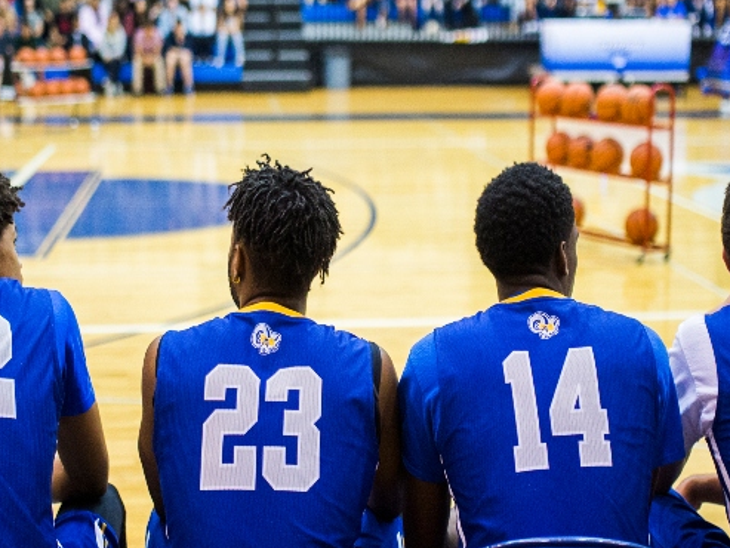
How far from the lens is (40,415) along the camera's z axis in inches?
101

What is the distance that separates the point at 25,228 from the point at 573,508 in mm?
7572

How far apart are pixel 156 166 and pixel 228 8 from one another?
9.52m

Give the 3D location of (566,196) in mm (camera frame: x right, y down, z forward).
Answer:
(455, -176, 2865)

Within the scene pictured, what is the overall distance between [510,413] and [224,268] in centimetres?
583

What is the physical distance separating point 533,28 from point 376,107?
5.40 metres

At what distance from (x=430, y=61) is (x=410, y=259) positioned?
1459 centimetres

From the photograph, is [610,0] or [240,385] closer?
[240,385]

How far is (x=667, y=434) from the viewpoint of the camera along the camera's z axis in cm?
260

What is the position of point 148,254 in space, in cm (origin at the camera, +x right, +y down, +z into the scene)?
(-147, -14, 860)

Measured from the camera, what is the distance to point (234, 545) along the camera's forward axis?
240cm

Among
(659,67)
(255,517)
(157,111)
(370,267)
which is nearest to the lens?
(255,517)

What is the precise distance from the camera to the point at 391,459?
261 cm

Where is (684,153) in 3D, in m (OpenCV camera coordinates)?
(3.34, -1.26, 13.22)

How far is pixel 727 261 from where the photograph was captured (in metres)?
2.92

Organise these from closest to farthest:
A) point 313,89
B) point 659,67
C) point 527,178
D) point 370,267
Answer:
point 527,178 < point 370,267 < point 659,67 < point 313,89

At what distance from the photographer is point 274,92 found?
68.7 ft

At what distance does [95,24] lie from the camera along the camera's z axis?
804 inches

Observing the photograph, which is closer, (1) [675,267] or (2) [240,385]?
(2) [240,385]

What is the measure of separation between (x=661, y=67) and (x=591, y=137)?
2345mm

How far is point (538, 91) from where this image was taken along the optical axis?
29.7 feet

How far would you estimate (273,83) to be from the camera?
69.5 feet
